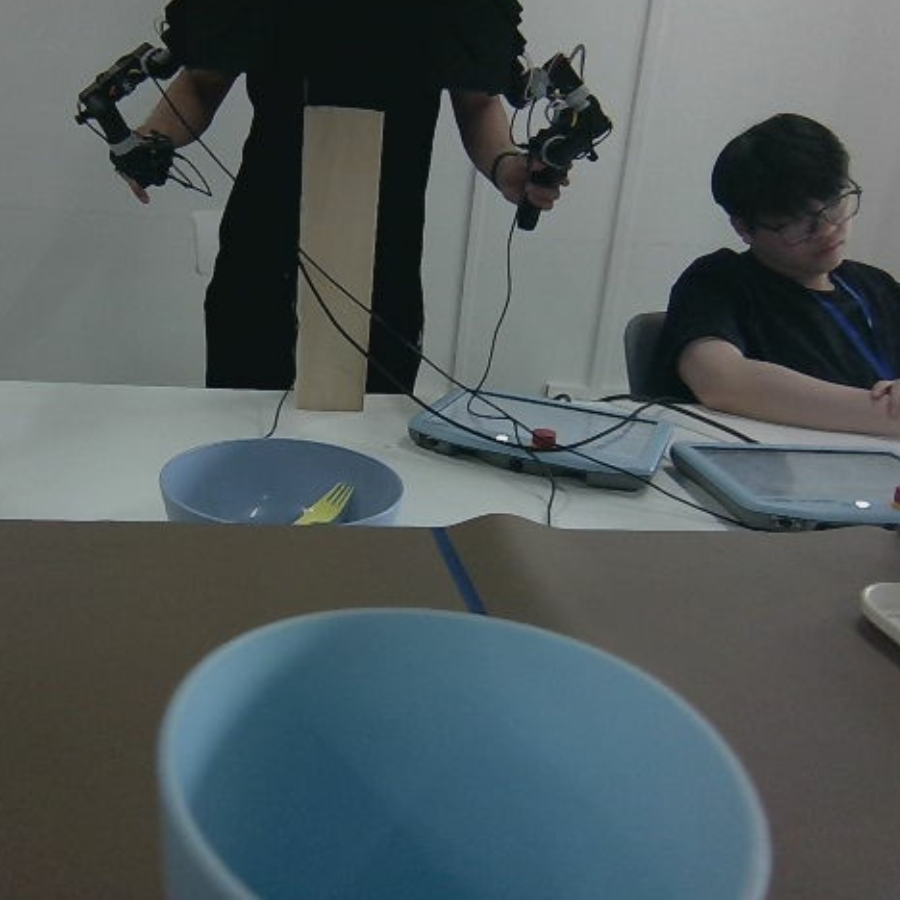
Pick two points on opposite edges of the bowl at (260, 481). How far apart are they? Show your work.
Actual size ≈ 19.6 cm
Edges: (160, 481), (400, 481)
Apparent size = 400 - 160 = 240 px
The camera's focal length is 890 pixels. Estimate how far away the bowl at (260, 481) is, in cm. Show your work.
Distance = focal length · actual size / apparent size = 890 · 19.6 / 240 = 72.7 cm
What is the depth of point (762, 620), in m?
0.542
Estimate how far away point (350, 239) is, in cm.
115.4
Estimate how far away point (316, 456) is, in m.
0.804
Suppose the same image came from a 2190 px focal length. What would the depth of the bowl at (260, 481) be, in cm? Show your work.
Distance = focal length · actual size / apparent size = 2190 · 19.6 / 240 = 178.8 cm
